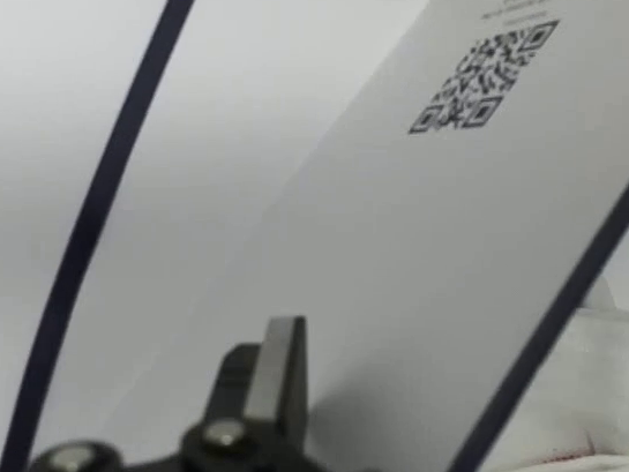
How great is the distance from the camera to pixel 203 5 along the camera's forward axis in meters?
0.257

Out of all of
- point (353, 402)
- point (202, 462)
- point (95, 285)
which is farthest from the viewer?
point (95, 285)

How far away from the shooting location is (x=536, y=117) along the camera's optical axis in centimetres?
18.2

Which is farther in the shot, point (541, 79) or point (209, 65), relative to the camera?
point (209, 65)

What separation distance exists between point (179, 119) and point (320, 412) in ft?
0.397

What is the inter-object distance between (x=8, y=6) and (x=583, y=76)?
15.3 centimetres

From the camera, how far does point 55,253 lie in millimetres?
244

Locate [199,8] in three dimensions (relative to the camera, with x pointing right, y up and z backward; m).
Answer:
(-0.034, 0.068, -0.257)

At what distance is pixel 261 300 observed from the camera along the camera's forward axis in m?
0.226

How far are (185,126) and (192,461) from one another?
16.1 cm

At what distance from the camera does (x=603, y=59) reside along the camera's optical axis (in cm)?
17.6

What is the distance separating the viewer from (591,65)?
179 mm

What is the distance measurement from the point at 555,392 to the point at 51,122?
20.2 centimetres

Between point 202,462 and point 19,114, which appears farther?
point 19,114

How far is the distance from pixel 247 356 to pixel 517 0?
0.448 feet

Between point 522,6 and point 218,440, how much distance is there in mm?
160

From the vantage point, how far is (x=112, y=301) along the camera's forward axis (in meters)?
0.254

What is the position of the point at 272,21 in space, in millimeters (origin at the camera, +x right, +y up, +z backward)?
(-13, 67, -267)

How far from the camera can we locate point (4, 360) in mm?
241

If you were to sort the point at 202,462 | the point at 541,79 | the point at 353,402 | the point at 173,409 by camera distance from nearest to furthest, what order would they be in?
the point at 202,462 → the point at 353,402 → the point at 541,79 → the point at 173,409

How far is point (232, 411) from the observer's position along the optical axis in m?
0.130

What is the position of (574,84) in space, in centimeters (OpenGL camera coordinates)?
(5.6, 3.2, -17.8)

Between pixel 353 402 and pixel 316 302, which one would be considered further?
pixel 316 302
